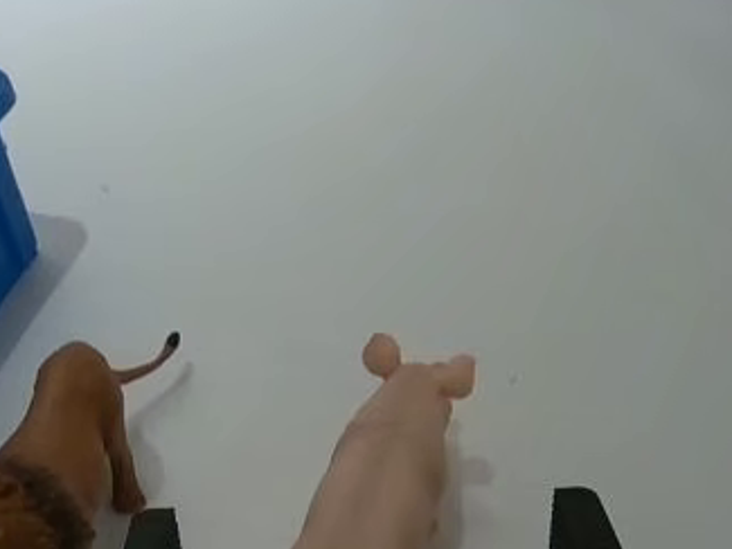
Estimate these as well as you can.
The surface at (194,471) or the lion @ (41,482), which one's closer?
the lion @ (41,482)
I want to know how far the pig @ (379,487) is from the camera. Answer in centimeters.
approximately 21 cm
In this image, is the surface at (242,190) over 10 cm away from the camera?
yes
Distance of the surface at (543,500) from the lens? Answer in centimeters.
approximately 26 cm
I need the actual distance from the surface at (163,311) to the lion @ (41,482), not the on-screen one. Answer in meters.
approximately 0.13 m
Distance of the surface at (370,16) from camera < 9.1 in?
no
